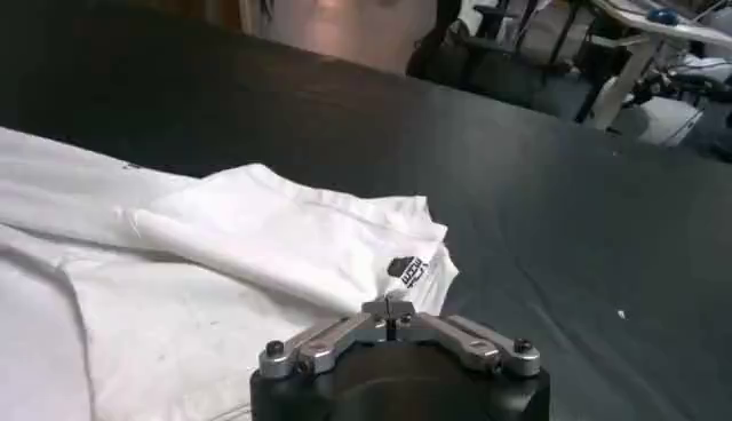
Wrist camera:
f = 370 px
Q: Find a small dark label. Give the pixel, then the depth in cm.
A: (408, 271), 25.8 centimetres
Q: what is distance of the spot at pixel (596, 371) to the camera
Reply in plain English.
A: From where the picture was taken, the spot at pixel (596, 371) is about 24.7 centimetres away.
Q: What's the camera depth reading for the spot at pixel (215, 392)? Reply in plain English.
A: From the viewpoint of this photo, the spot at pixel (215, 392) is 19.5 centimetres away.
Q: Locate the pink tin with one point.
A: I don't see a pink tin.
